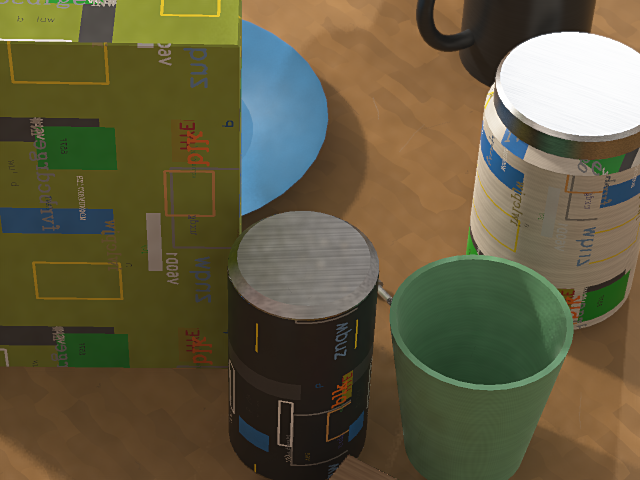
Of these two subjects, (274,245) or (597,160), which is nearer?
(274,245)

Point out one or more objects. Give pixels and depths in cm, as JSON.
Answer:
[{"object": "cup", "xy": [481, 345], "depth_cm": 86.4}, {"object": "jar", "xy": [563, 169], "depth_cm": 84.1}]

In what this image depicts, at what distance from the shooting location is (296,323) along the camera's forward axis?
0.765 meters

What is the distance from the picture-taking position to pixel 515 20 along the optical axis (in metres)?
1.019

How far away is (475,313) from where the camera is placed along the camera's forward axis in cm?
85.3

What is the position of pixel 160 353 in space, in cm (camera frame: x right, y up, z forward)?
(-7.8, -5.6, 88.8)

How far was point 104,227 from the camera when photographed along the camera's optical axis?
827mm

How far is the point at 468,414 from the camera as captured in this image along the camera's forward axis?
795mm

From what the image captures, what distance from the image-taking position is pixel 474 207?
35.79 inches

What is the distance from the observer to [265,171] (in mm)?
984

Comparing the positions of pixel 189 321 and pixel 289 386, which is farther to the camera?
pixel 189 321

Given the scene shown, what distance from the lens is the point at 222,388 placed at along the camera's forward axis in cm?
88.9

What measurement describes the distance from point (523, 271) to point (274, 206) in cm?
19.5

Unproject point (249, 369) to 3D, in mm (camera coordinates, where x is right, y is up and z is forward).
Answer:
(-31, -57, 799)

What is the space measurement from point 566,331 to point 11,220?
0.256 m

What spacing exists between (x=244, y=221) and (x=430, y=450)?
0.200 metres

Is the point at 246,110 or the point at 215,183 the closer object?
the point at 215,183

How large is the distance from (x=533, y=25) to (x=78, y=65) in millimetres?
345
